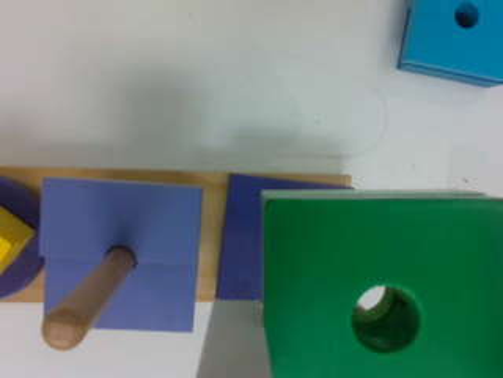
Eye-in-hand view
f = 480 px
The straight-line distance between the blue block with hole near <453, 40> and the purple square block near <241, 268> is 20.0 centimeters.
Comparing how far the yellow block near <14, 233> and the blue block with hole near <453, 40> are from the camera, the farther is the blue block with hole.
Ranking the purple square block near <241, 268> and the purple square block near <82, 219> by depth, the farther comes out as the purple square block near <241, 268>.
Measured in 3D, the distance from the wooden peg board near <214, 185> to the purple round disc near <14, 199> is 11.9 centimeters.
